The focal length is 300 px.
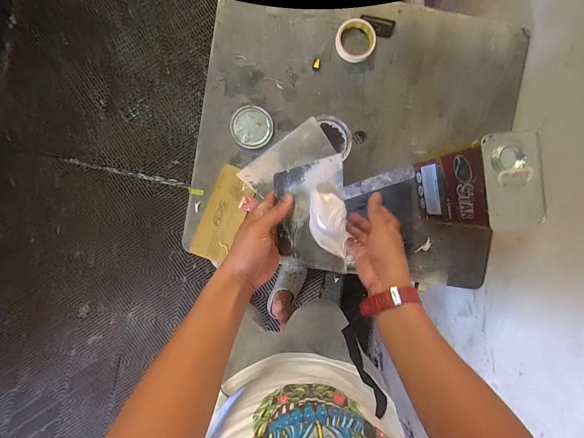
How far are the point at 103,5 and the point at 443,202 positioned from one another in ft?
5.10

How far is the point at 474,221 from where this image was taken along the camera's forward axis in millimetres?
557

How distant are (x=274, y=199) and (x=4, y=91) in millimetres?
1552

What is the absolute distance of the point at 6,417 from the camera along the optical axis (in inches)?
52.52

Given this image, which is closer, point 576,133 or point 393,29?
point 576,133

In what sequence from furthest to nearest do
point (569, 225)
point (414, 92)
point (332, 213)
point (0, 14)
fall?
1. point (0, 14)
2. point (414, 92)
3. point (569, 225)
4. point (332, 213)

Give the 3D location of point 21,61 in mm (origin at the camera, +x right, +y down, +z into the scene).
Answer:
(-1152, -672, 1273)

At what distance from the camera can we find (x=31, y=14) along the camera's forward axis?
1273mm

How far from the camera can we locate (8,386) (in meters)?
1.33

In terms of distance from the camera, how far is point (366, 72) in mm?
738

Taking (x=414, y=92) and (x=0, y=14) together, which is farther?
(x=0, y=14)

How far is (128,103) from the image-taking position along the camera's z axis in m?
1.31

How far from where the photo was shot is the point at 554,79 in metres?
0.68

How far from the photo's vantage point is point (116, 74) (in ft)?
4.25

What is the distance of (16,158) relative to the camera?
131.0 centimetres

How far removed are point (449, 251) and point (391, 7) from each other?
24.82 inches

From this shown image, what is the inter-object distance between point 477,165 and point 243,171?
407 millimetres

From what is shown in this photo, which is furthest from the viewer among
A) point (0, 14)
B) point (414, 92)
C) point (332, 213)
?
point (0, 14)

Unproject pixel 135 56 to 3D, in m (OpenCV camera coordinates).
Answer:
(-0.674, -0.700, 1.289)

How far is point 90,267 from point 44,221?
0.948 feet

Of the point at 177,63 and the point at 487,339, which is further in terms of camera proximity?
the point at 177,63

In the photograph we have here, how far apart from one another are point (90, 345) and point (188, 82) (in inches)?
49.01

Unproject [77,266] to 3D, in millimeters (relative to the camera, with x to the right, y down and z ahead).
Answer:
(-949, 211, 1325)
